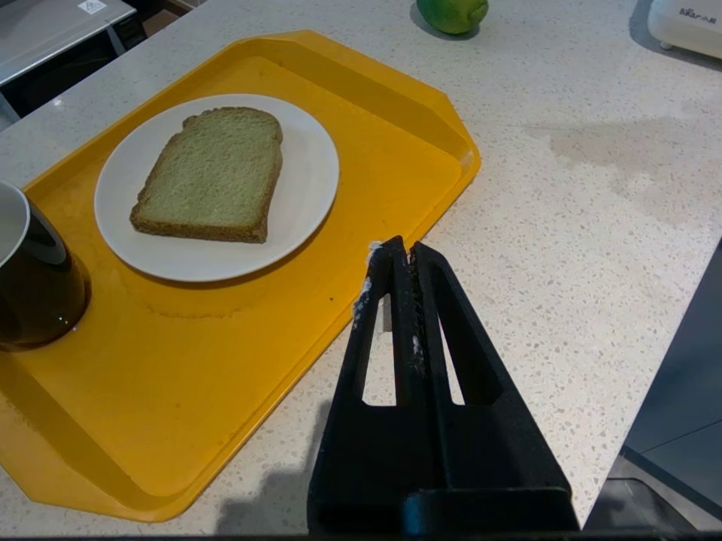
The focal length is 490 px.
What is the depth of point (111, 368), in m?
0.343
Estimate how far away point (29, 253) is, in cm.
29.9
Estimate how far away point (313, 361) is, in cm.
33.4
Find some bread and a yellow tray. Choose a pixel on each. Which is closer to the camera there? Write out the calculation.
Bread: at (211, 176), depth ≈ 39.7 cm
Yellow tray: at (197, 361), depth ≈ 34.6 cm
Depths: 34.6 < 39.7
Answer: yellow tray
